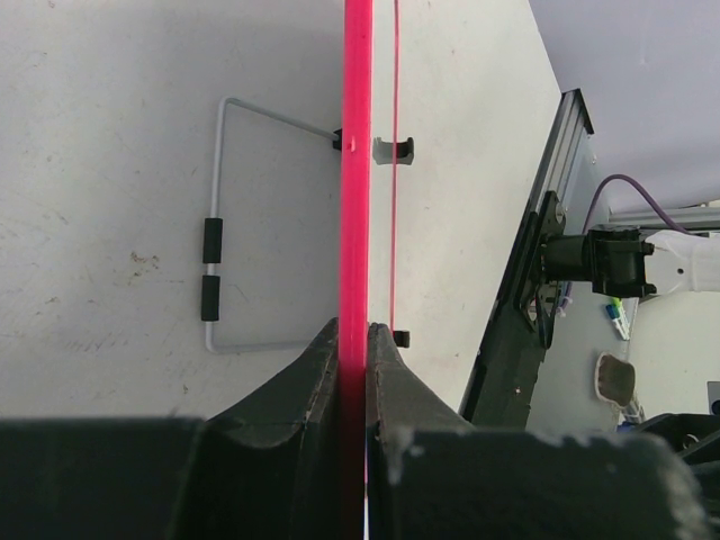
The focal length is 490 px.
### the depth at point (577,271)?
610 mm

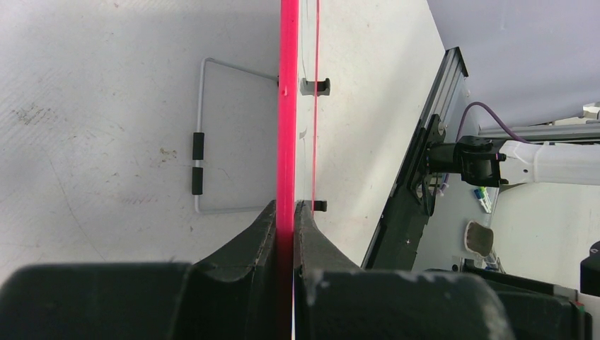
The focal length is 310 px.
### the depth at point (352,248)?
484 mm

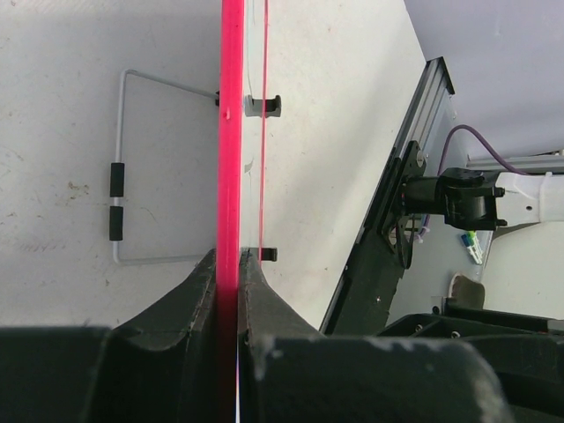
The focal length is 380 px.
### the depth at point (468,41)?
733 mm

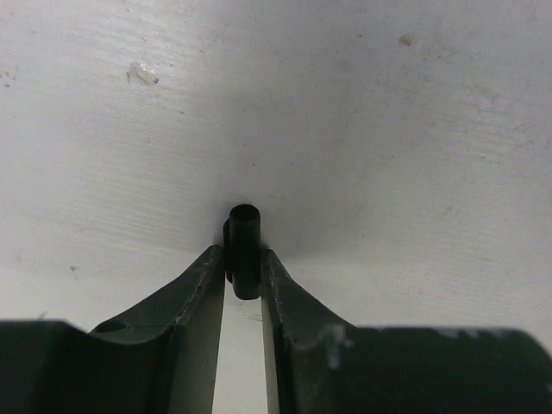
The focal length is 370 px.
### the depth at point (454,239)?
142 mm

